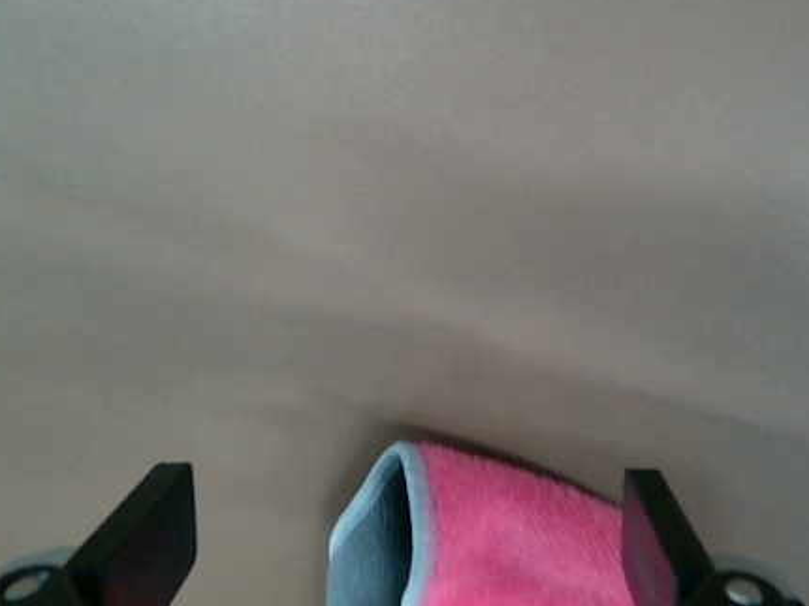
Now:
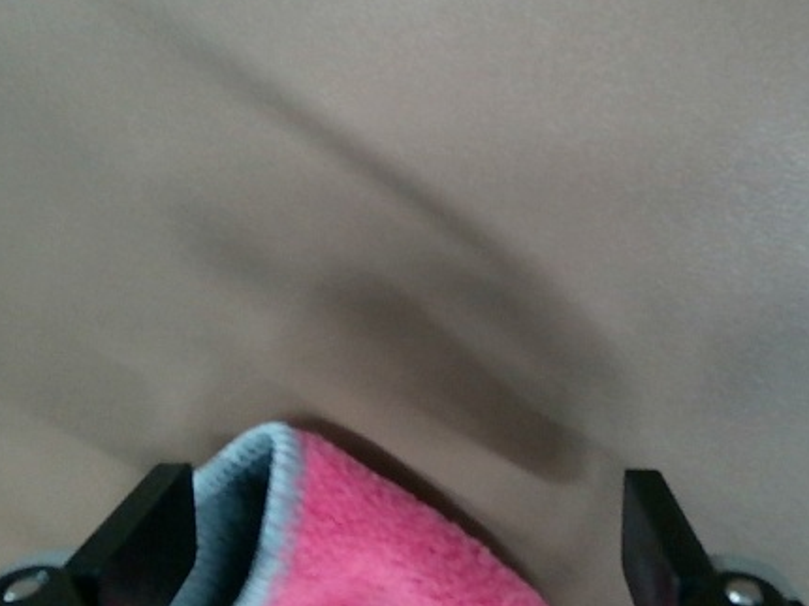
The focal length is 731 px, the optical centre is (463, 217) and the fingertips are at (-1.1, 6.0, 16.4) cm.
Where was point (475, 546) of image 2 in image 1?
[562, 487]
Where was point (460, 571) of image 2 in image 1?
[556, 506]
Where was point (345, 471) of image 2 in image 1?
[454, 460]
